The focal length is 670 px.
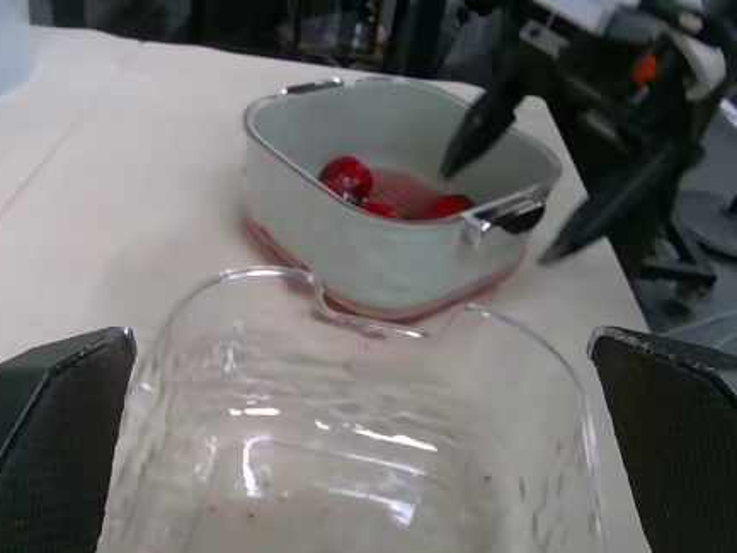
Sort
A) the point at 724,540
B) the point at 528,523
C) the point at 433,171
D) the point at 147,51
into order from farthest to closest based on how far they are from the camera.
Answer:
the point at 147,51
the point at 433,171
the point at 528,523
the point at 724,540

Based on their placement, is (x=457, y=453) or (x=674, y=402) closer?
(x=674, y=402)

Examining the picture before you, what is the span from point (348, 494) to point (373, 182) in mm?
231

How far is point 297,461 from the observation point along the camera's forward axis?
0.924 ft

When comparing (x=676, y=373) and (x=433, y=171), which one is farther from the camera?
(x=433, y=171)

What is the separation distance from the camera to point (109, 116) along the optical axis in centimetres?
50.8

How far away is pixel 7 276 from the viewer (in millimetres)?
347

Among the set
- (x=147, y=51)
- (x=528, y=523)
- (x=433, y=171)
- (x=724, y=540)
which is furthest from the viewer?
(x=147, y=51)

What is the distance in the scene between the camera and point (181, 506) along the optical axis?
0.252m

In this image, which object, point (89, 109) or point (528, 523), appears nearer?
point (528, 523)

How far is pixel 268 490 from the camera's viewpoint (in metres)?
0.268

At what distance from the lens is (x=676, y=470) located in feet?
0.272

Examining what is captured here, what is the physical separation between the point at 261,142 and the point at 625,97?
17.1 centimetres

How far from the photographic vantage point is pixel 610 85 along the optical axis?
30.4cm

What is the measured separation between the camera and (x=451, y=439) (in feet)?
1.013

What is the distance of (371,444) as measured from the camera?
0.972 ft

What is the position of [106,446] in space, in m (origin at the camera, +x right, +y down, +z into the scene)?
(-0.034, 0.022, 0.083)

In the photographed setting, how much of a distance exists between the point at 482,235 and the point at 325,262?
0.077m

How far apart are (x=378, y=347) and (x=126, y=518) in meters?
0.155

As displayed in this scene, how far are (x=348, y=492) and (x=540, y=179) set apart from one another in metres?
0.209

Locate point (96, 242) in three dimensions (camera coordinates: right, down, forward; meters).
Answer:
(-0.160, -0.020, 0.381)

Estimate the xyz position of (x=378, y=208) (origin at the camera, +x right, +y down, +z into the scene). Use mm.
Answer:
(5, -38, 384)

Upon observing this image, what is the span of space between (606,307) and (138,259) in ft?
0.907
